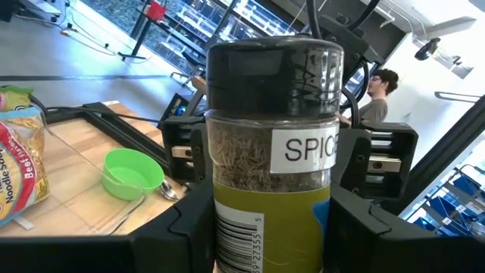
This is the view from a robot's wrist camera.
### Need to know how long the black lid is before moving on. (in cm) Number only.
3.9

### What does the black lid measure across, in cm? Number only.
2.0

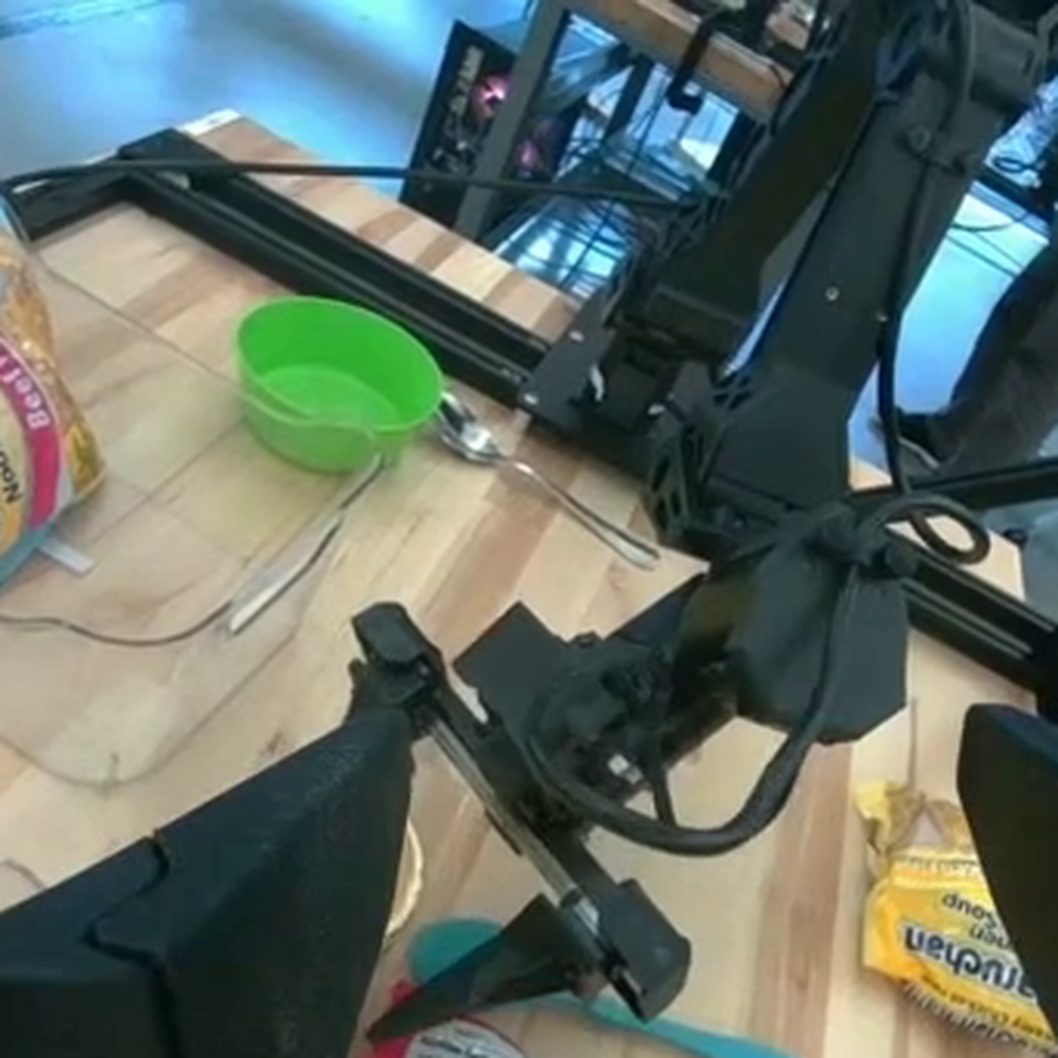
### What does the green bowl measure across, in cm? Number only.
11.7

